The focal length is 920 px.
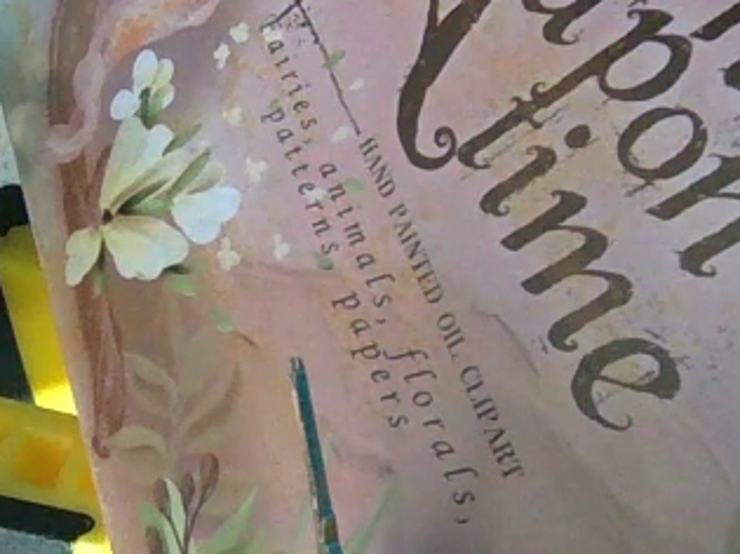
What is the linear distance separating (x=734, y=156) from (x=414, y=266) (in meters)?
0.04

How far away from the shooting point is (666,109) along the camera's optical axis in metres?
0.10

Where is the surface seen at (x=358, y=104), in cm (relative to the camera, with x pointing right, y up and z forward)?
(-0.2, 2.2, 11.7)

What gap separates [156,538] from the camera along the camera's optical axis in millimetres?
120

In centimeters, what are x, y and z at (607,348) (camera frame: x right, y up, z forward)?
(2.4, -0.7, 9.4)

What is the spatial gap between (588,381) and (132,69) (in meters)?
0.09

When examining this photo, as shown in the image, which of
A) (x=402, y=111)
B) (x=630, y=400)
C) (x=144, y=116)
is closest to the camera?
(x=630, y=400)

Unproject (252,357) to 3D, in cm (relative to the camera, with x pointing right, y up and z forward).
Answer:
(-1.5, -1.0, 11.8)

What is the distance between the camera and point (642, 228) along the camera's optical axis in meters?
0.09

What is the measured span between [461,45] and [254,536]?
0.07 metres

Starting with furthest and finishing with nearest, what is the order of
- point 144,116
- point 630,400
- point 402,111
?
point 144,116, point 402,111, point 630,400

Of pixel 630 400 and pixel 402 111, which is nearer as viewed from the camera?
pixel 630 400

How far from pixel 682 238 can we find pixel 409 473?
38mm

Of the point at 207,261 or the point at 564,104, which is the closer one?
the point at 564,104

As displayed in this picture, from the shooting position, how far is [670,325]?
91mm

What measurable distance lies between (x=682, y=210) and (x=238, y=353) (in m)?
0.06

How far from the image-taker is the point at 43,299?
0.18m

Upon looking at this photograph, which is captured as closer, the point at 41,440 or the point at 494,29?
the point at 494,29

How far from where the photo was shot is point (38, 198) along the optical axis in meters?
0.15

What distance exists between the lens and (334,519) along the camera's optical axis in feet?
0.35

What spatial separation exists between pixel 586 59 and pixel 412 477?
5.0cm

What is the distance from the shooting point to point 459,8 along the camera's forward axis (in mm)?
112

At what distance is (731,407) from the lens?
0.09 m
